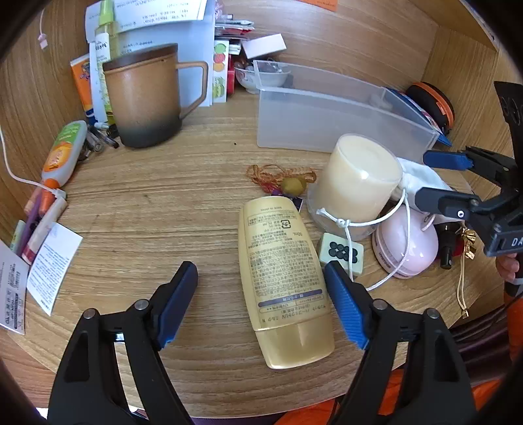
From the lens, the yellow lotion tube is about 9.9 centimeters away.
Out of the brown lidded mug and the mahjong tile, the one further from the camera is the brown lidded mug.
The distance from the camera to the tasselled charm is 17.3 centimeters.
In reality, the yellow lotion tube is 4.6 centimeters wide.
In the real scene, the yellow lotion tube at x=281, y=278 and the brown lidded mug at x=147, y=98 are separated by 20.3 centimeters, point to point.
